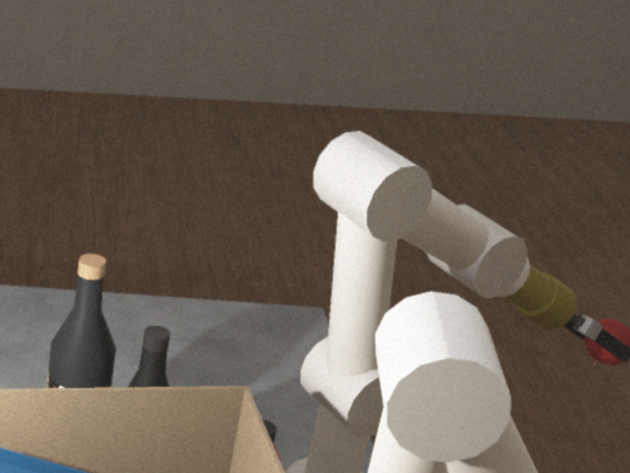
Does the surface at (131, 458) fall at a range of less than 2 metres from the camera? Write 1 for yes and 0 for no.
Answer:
1
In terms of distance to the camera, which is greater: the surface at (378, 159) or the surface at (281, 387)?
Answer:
surface at (281, 387)
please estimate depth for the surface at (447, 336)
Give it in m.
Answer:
0.96
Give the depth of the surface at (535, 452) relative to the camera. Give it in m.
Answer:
2.74
